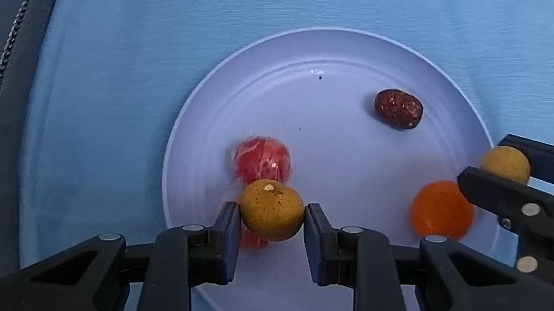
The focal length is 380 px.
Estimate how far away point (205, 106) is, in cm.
22.2
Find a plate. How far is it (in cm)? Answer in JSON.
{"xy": [234, 94], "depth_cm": 23.2}
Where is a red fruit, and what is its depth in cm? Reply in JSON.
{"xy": [261, 159], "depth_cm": 20.1}
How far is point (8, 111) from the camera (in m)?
0.21
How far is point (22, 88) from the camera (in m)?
0.22
